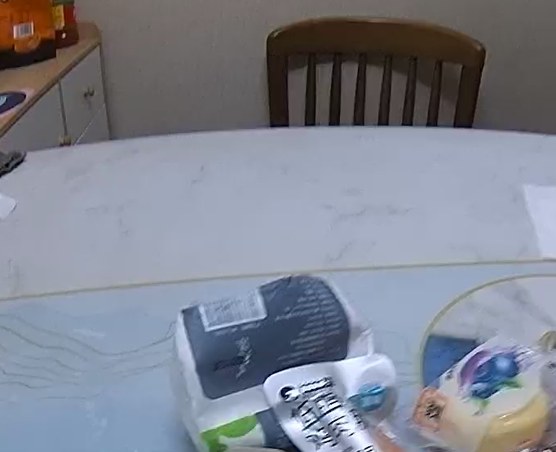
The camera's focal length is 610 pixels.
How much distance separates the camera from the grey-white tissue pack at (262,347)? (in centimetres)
Approximately 30.8 centimetres.

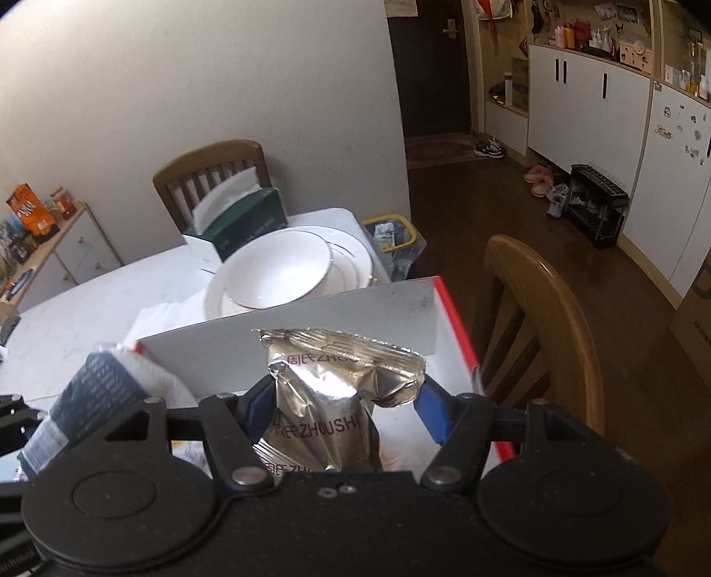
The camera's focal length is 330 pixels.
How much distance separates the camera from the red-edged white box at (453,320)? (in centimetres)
Approximately 22.6 centimetres.

